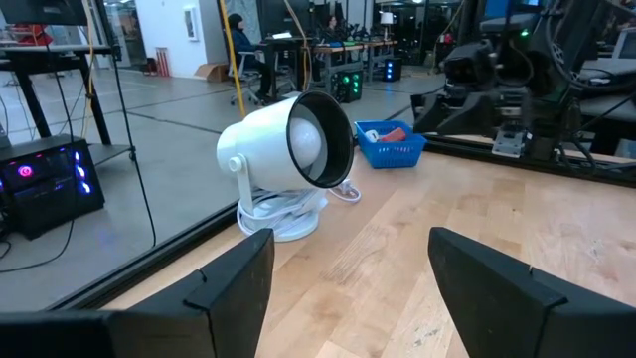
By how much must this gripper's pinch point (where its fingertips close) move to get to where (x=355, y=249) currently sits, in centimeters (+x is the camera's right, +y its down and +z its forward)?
(3.3, 6.4, 29.2)

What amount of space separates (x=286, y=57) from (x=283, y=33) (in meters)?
0.401

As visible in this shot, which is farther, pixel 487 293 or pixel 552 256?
pixel 552 256

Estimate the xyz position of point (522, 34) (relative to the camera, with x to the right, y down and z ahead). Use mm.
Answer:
(280, -205, 443)

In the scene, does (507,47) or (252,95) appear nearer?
(507,47)

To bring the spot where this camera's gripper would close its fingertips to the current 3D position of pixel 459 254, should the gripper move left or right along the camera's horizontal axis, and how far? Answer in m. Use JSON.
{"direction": "right", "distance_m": 0.027}

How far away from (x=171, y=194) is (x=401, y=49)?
4179mm

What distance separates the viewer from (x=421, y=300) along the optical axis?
324mm

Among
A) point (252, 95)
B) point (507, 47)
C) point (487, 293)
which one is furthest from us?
point (252, 95)

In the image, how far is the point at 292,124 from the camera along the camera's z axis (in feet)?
1.141

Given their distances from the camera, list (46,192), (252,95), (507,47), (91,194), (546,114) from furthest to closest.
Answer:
1. (252,95)
2. (91,194)
3. (46,192)
4. (546,114)
5. (507,47)

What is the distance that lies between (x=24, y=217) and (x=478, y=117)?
2362 millimetres

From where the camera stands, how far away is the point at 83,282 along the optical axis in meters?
1.496

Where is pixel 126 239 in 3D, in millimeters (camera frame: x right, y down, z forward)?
(-1095, 321, 1805)

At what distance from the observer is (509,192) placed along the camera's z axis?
1.762 ft

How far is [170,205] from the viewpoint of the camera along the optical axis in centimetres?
212.7

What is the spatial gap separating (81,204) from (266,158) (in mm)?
2275

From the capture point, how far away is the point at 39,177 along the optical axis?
72.81 inches

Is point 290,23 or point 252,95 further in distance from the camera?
point 252,95

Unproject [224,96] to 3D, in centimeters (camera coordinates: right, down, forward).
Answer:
(-152.0, -134.4, 506.4)

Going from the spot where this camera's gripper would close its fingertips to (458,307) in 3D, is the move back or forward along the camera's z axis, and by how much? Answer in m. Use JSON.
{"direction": "back", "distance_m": 0.022}

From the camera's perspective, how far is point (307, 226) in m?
0.427

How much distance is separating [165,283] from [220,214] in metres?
0.119

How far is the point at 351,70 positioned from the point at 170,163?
3.005m

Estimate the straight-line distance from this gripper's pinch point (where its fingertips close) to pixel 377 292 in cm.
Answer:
25.0

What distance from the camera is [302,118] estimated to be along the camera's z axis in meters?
0.367

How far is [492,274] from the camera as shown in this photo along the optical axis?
73mm
